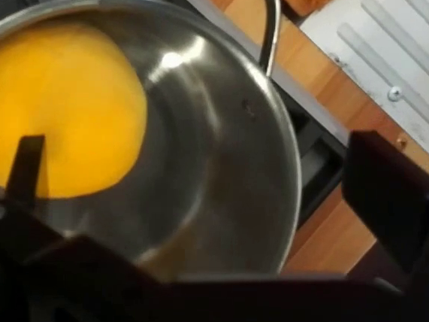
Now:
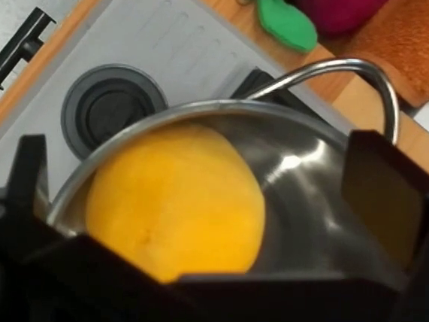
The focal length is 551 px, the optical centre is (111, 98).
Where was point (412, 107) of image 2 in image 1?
[298, 16]
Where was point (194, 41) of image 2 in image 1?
out of view
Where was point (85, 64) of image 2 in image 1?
out of view
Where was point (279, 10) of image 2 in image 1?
out of view
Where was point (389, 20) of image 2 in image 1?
out of view
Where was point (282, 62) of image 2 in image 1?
out of view
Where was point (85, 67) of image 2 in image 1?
out of view
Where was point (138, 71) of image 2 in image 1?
out of view
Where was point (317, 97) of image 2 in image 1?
[209, 3]
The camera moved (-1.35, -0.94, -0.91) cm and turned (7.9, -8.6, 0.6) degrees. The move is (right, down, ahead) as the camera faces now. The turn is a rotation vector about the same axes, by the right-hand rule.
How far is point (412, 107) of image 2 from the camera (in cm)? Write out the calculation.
Match in image 1: (298, 16)
Lens distortion: small
Corrected for the turn = (298, 16) rotated by (-7.9, 8.6, -0.6) degrees = (393, 87)
Disparity in y = 87 - 107 = -20 px
Pixels from centre = 87 - 98 = -11 px
Depth = (focal length * move down - pixels from centre * move ahead) / disparity = (551 * (-0.94) - (-11) * (-0.91)) / (-20) = (-517.94 - 10.01) / (-20) = -527.95 / (-20) = 26.4 cm
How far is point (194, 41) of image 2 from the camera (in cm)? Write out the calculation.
Match in image 1: out of view, so can't triangulate
Depth by eye: about 25.3 cm
